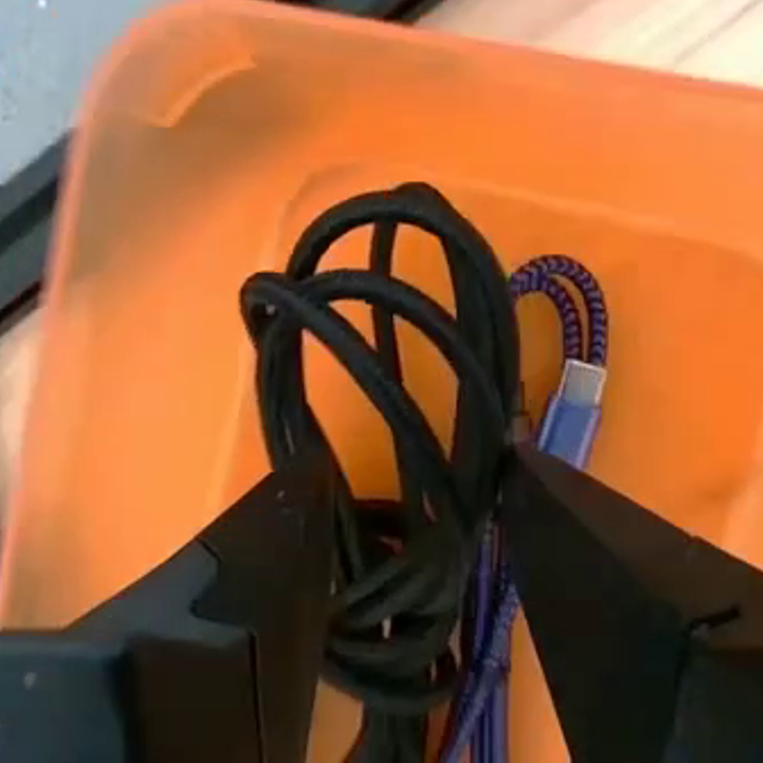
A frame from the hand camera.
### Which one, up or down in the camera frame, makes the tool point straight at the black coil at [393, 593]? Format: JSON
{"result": "down"}

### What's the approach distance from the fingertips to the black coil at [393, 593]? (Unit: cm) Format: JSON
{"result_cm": 0.7}

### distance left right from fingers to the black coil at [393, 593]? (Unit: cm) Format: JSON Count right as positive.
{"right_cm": -0.3}

